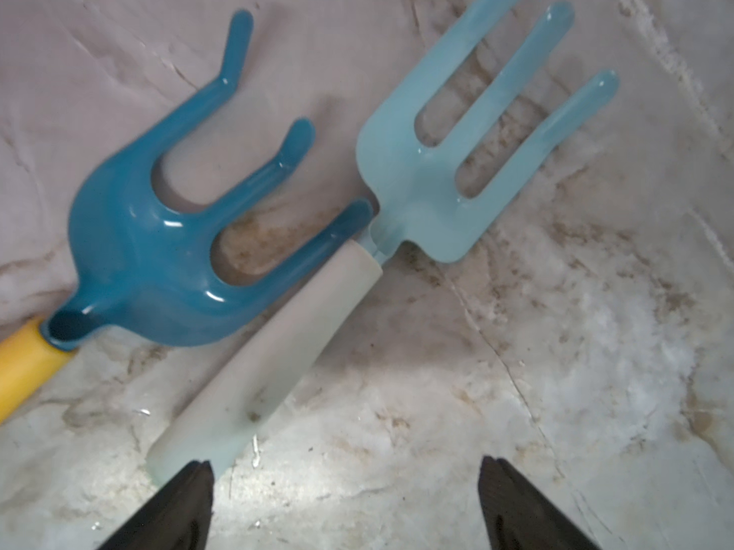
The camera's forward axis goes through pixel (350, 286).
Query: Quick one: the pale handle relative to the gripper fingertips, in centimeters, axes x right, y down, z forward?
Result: [-2.7, -2.6, 2.0]
